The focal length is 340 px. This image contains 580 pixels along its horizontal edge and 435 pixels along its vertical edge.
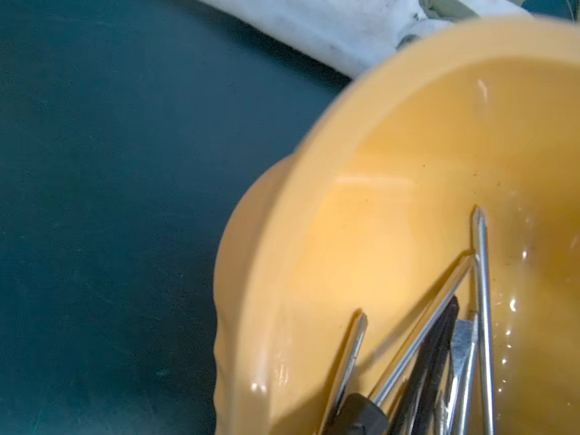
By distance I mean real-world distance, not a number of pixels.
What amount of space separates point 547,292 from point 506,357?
31 millimetres

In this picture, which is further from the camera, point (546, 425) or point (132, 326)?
point (546, 425)

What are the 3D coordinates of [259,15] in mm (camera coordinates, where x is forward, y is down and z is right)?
(171, -87, -16)

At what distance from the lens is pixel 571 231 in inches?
6.15

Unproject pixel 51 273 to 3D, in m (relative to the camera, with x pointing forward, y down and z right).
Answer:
(0.121, 0.020, -0.094)

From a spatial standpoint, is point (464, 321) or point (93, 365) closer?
point (93, 365)

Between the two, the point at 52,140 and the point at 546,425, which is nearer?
the point at 52,140

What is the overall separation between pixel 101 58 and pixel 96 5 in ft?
0.07

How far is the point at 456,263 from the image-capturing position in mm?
157

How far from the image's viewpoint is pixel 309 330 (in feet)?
0.43

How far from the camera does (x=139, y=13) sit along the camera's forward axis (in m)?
0.15

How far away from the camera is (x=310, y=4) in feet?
0.60

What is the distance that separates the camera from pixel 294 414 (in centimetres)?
12.5

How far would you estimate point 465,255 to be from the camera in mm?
158

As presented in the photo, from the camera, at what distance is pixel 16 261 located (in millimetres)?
117

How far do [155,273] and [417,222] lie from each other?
110mm

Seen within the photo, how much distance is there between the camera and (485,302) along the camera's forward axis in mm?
158

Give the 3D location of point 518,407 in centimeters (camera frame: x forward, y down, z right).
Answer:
(15.9, 7.9, 9.9)

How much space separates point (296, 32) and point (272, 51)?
13mm

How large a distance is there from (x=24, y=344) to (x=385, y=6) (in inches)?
8.90

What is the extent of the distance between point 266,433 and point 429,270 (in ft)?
0.36
